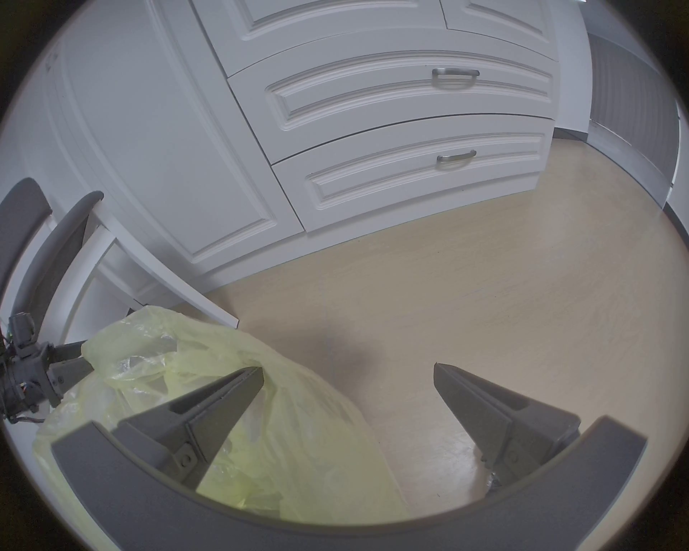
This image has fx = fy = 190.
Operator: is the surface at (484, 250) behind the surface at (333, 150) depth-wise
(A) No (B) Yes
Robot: B
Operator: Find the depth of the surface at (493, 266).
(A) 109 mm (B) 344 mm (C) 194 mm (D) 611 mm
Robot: B
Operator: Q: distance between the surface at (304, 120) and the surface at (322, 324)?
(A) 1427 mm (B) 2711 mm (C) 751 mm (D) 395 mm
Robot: D
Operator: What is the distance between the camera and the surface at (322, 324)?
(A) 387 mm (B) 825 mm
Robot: A
